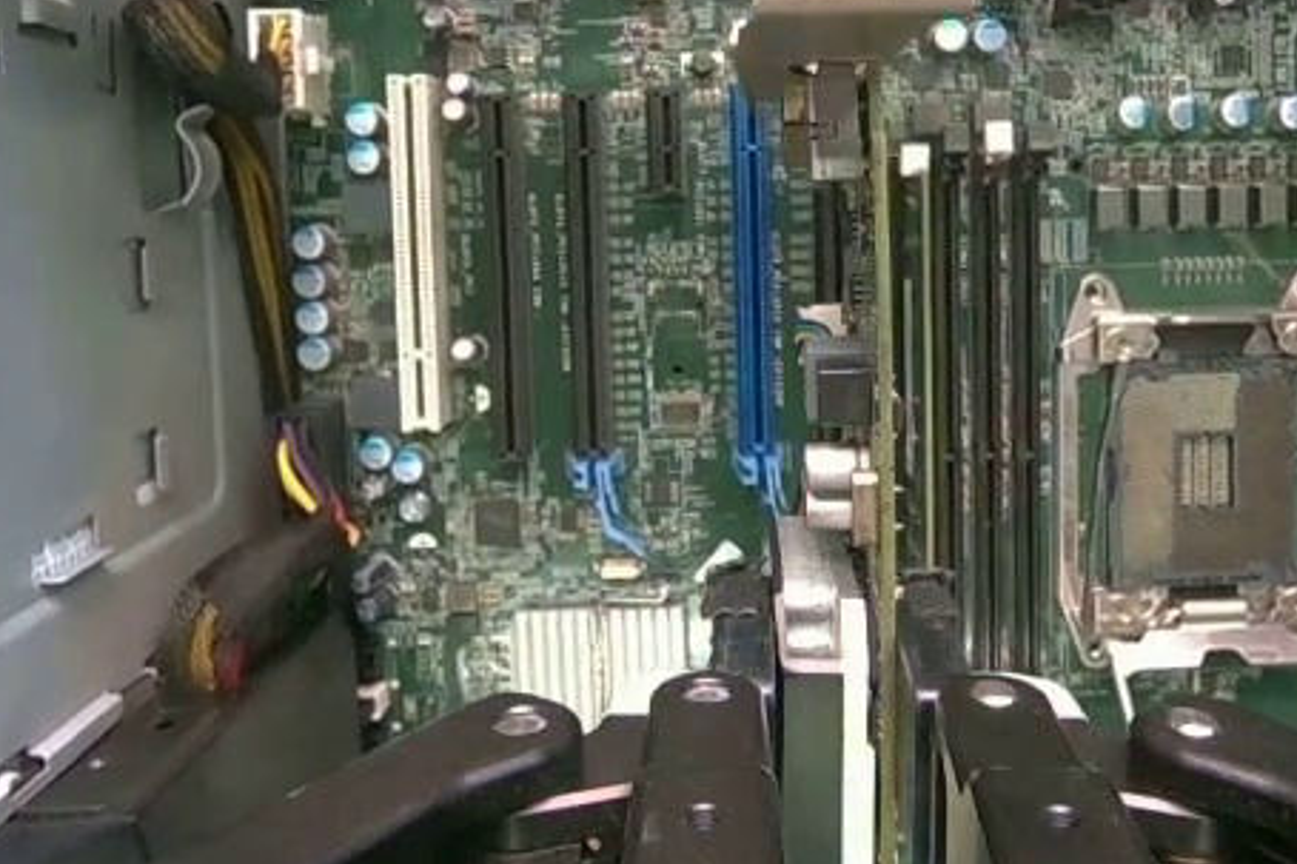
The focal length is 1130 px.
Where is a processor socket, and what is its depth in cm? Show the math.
Pixel: (1201, 469)
Edge pixels: (1199, 313), (1204, 624)
Apparent span = sqrt((1204 - 1199)**2 + (624 - 313)**2) = 311 px
True span ~ 8.0 cm
Distance = focal length * true span / apparent span = 1130 * 8.0 / 311 = 29.1 cm
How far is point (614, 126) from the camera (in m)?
0.280
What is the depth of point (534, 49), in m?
0.279
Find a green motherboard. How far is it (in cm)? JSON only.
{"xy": [617, 400], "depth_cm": 28.4}
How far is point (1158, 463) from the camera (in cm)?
28.8
